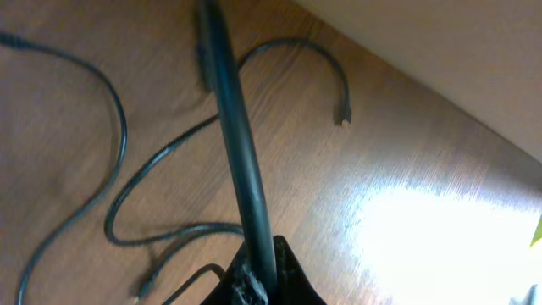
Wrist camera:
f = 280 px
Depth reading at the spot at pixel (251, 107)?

about 33.8 centimeters

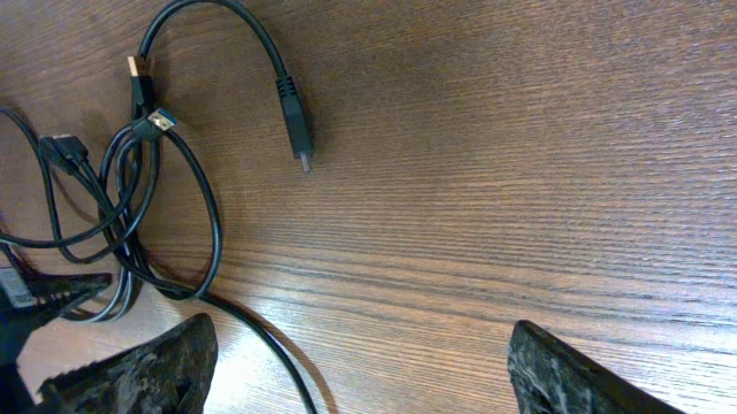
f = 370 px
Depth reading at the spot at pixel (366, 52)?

about 18.9 centimeters

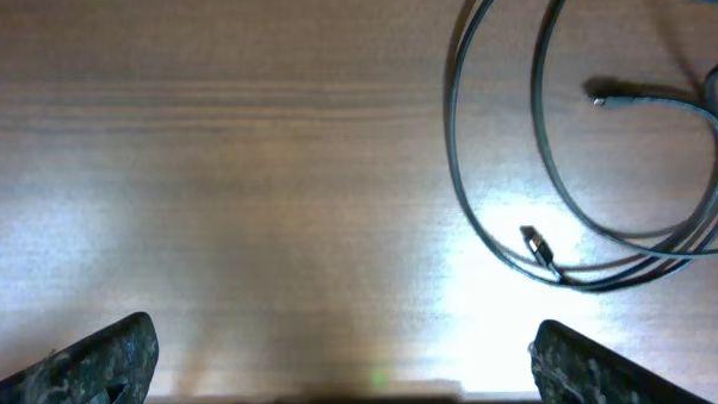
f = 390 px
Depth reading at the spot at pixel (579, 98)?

about 28.7 centimeters

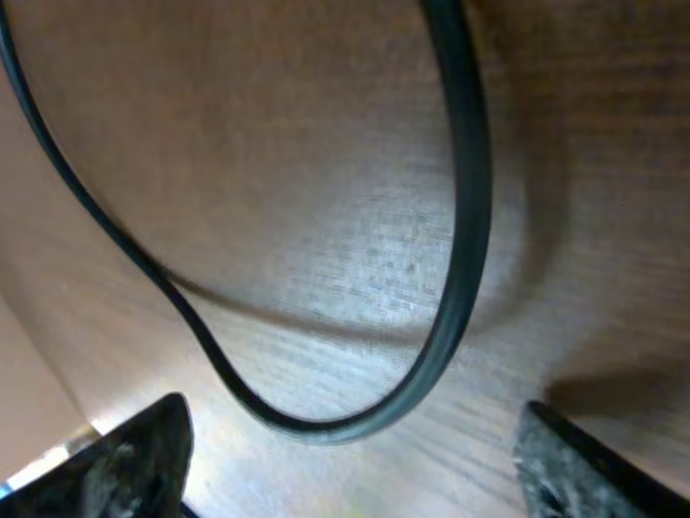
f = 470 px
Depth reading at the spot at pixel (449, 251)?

about 9.3 centimeters

